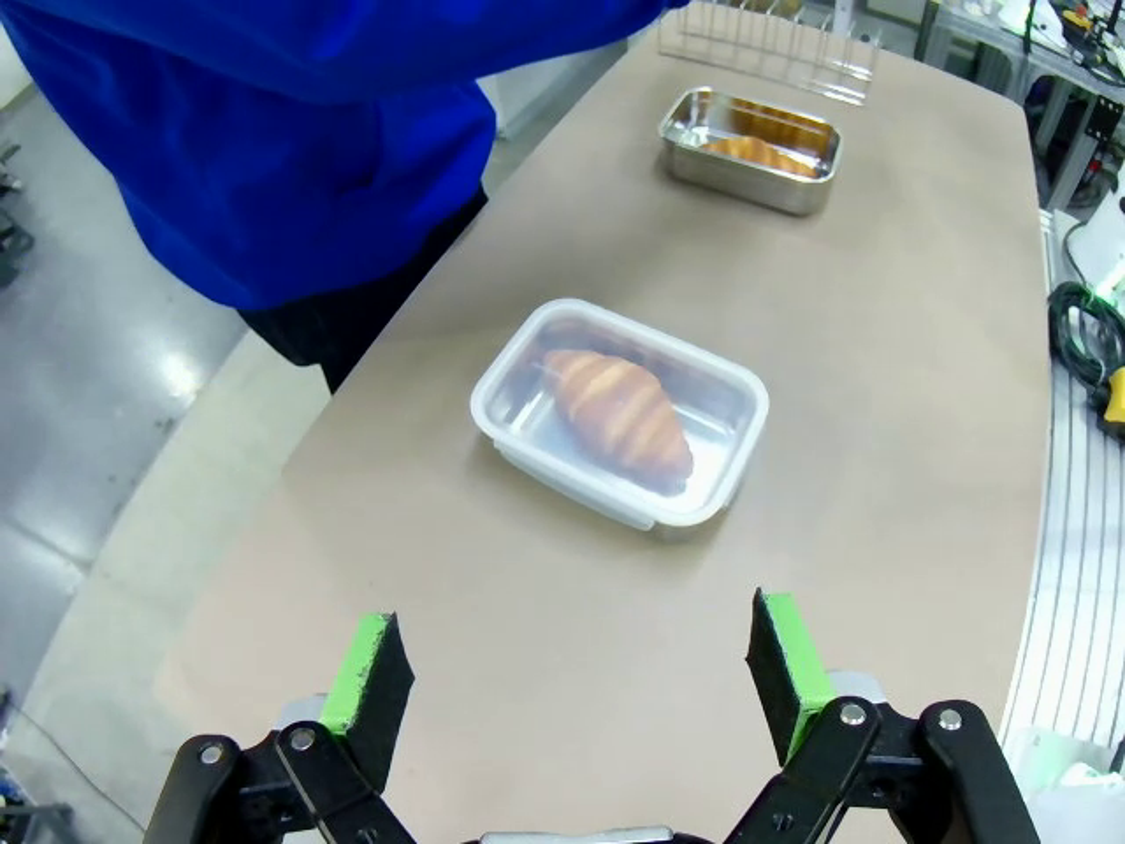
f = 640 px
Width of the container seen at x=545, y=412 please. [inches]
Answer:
5.4 in
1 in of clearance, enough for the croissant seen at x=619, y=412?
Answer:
nope
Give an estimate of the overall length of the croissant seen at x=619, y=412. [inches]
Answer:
4.8 in
